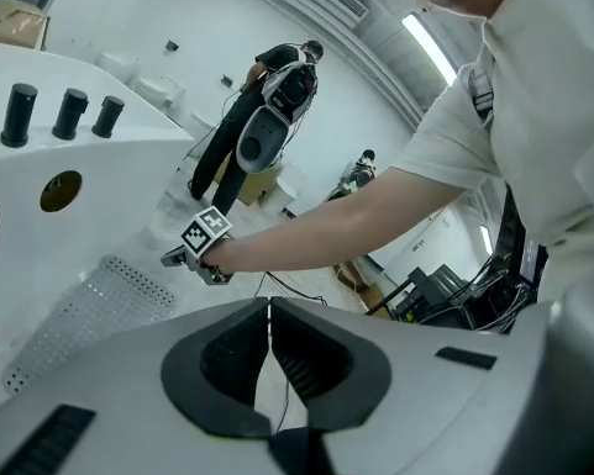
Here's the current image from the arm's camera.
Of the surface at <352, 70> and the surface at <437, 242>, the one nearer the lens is the surface at <352, 70>.
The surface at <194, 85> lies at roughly 6.3 feet from the camera.
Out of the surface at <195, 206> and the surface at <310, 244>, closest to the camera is the surface at <310, 244>.
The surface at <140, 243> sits 2.4 feet from the camera.
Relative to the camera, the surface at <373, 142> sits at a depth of 8.9 feet.
